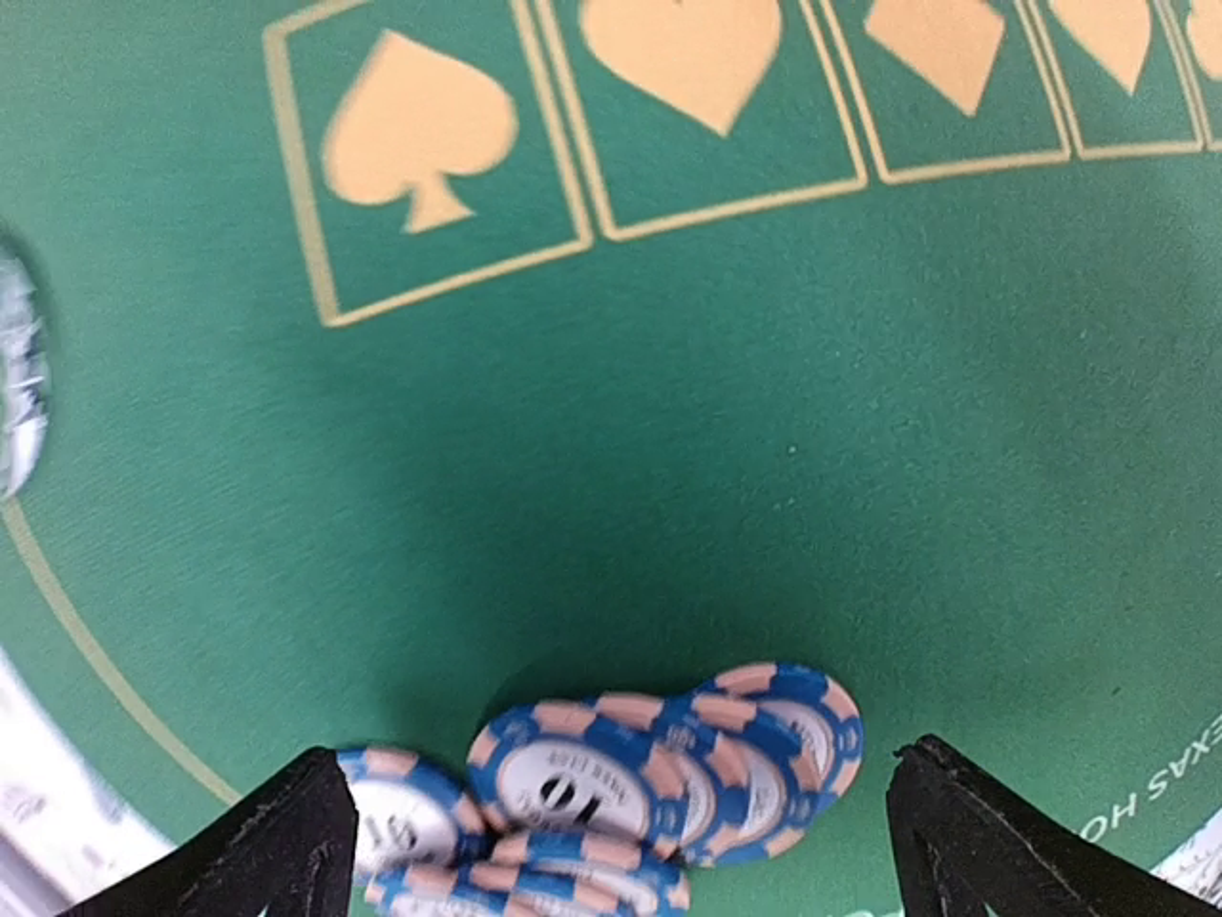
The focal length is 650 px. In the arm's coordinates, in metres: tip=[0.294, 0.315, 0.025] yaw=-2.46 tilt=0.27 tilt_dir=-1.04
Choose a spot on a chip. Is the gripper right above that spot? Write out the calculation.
Chip: at (554, 765)
Going straight down, the gripper lands at: (622, 780)
Offset right in the image ≈ -0.011 m
Offset up in the image ≈ 0.001 m
Image right, in the arm's axes = (cos(yaw), sin(yaw)) = (cos(-2.46), sin(-2.46)) = (-0.777, -0.630)
Image up, in the arm's axes = (-sin(yaw), cos(yaw)) = (0.630, -0.777)
Move = offset right * image right + offset up * image up = -0.011 * (-0.777, -0.630) + 0.001 * (0.630, -0.777) = (0.009, 0.006) m
Target = tip + move = (0.294, 0.315) + (0.009, 0.006) = (0.303, 0.321) m
Length of the move = sqrt(0.009^2 + 0.006^2) = 0.011 m
Lined up (within 0.02 m)? 0.011 < 0.02, so yes
